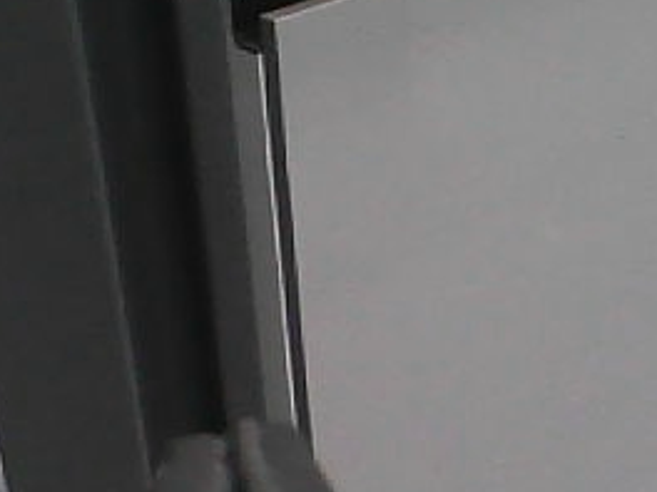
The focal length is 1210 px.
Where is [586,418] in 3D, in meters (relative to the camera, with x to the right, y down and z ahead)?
(0.229, 0.154, 1.127)

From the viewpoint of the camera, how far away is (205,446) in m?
0.109

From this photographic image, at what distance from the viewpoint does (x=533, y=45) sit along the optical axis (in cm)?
90.5

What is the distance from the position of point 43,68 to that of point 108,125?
0.017 metres

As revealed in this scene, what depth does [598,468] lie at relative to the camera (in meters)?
1.169

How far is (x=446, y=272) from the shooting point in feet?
3.067

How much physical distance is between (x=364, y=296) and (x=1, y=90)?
68.9cm

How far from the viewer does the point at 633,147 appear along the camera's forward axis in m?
1.029

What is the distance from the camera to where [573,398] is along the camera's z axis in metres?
1.104

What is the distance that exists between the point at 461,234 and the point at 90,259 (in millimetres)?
720

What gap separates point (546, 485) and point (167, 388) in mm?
933

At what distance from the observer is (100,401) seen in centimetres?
23.5

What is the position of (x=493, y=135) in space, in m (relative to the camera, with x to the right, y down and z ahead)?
(0.122, -0.082, 0.912)

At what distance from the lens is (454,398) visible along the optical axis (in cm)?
99.5

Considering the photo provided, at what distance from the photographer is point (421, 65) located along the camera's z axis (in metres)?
0.837

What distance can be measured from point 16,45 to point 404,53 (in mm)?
635

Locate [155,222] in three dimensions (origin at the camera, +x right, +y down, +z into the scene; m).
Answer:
(-0.032, -0.004, 0.227)

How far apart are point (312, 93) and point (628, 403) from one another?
21.03 inches
